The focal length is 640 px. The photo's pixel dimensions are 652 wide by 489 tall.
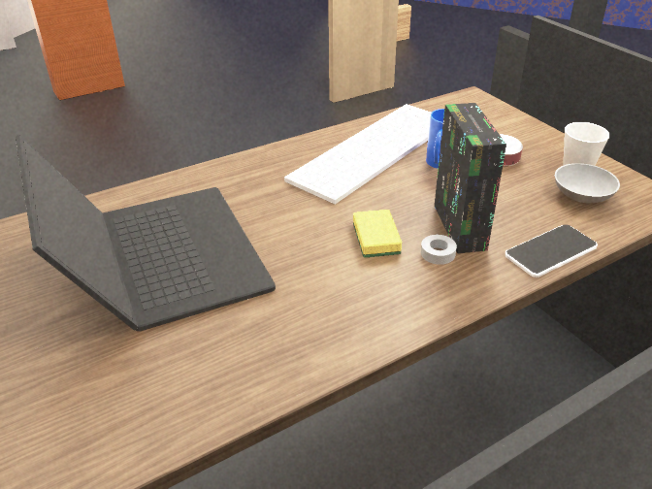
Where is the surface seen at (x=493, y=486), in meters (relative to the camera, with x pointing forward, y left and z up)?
(0.572, -0.150, -0.218)

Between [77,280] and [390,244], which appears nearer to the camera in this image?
[77,280]

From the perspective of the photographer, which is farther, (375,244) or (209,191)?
(209,191)

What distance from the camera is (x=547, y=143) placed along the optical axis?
4.652 ft

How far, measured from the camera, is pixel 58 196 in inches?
40.45

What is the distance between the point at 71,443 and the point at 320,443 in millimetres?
905

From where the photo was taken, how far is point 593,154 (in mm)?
1275

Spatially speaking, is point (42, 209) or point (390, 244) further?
point (390, 244)

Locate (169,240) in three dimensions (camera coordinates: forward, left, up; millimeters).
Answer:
(1125, 270, 8)

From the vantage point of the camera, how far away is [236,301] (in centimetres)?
100.9

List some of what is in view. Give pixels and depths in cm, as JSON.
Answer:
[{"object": "cup", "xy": [583, 148], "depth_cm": 126.7}, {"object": "keyboard", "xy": [363, 155], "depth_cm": 134.4}, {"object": "phone", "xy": [550, 250], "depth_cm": 109.4}]

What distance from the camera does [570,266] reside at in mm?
1073

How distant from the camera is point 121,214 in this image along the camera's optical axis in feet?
3.90

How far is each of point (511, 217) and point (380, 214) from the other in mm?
251

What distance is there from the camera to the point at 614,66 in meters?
1.50

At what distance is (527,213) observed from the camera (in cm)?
119.8

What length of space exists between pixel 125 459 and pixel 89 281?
0.25 meters

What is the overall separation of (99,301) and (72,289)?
0.17 m
